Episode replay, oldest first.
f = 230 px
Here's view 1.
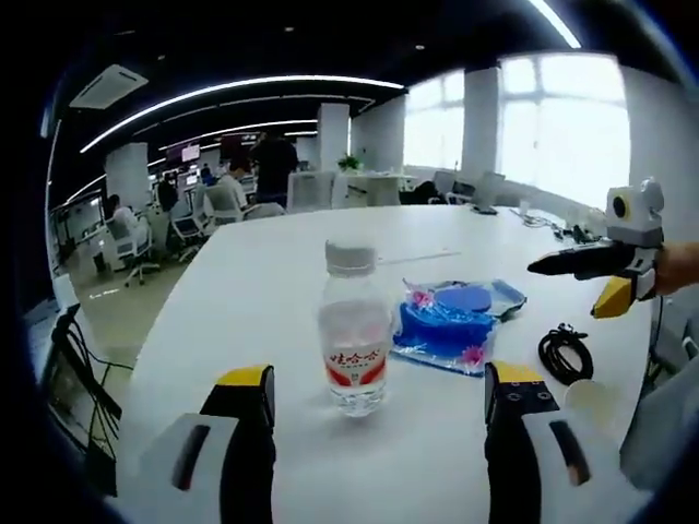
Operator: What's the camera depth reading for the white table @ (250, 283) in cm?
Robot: 42.9 centimeters
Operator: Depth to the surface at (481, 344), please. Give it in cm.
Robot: 26.2 centimeters
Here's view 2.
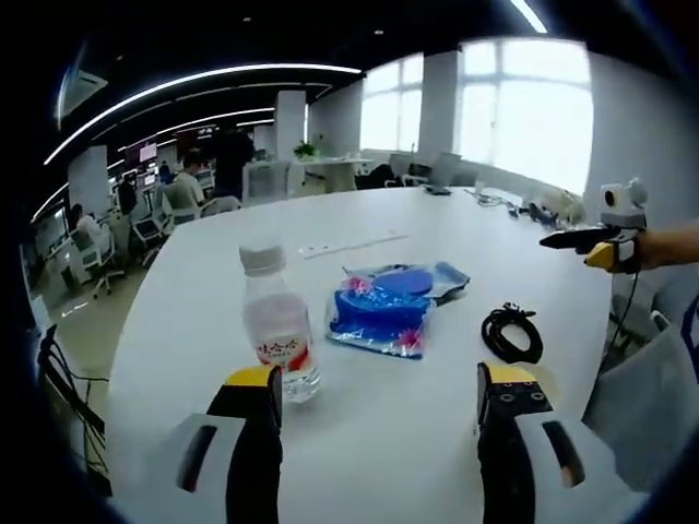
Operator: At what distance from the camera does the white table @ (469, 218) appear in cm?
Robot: 83.2 centimeters
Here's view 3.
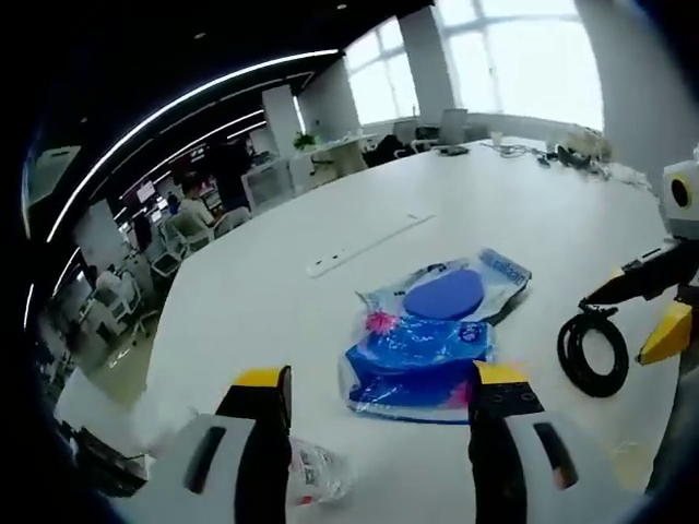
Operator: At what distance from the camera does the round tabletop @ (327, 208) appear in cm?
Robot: 67.0 centimeters
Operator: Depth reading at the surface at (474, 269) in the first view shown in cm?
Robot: 51.4 centimeters
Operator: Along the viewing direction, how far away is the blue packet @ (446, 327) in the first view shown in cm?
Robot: 27.8 centimeters
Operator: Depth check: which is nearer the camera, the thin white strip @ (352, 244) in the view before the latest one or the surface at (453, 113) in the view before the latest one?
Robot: The thin white strip @ (352, 244) in the view before the latest one
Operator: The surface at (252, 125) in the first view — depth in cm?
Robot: 435.8 centimeters
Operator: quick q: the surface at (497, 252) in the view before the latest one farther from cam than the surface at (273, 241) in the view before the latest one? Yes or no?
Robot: Yes
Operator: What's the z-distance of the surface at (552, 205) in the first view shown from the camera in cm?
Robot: 184.5 centimeters
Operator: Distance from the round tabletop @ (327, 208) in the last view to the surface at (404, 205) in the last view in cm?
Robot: 24.0 centimeters
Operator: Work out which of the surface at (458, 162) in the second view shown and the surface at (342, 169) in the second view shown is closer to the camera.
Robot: The surface at (458, 162) in the second view shown
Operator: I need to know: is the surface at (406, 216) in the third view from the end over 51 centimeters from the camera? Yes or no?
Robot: Yes
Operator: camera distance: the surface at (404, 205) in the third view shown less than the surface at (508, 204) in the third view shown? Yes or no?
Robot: No
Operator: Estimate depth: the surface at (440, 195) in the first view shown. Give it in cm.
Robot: 261.4 centimeters
